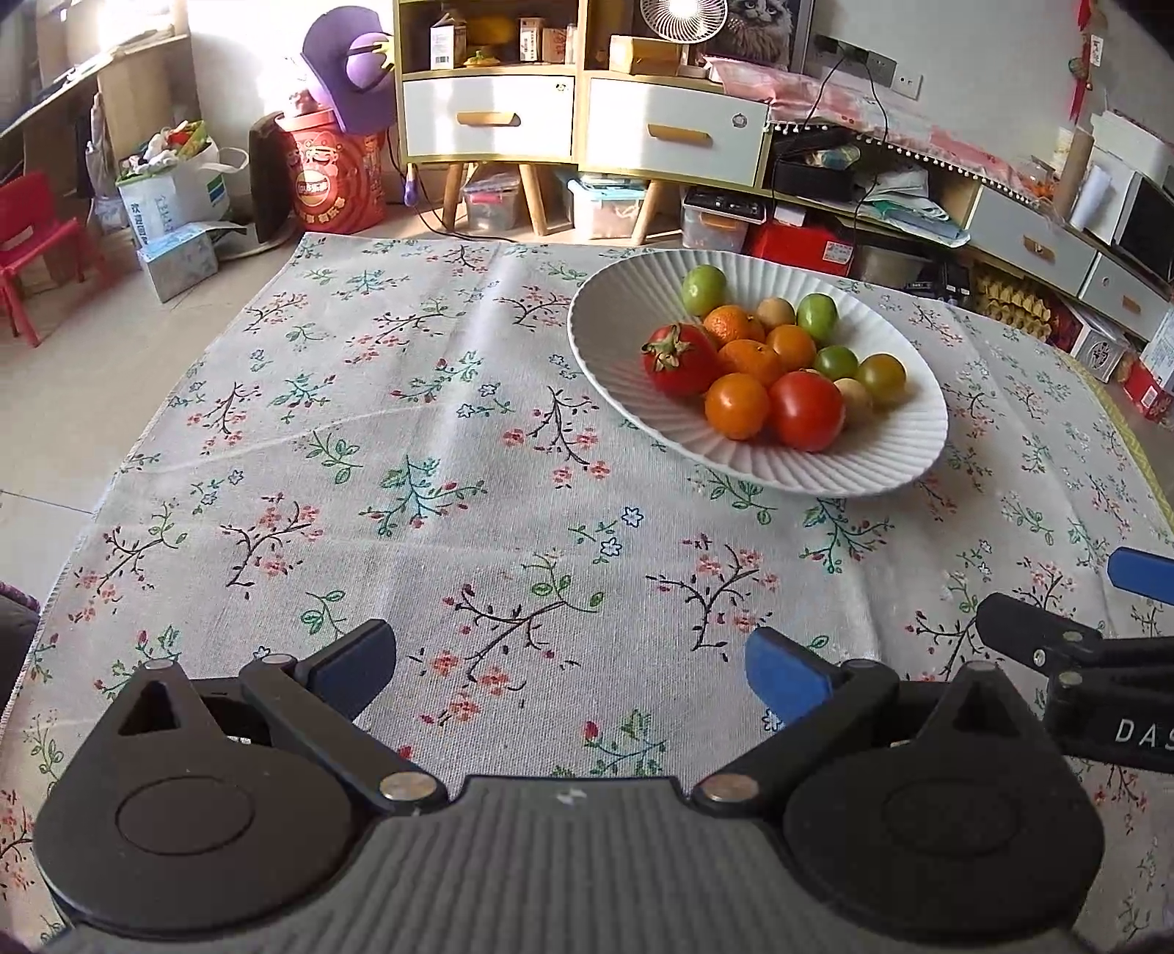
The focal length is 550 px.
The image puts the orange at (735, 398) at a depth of 22.5 centimeters.
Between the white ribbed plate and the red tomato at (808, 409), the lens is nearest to the red tomato.
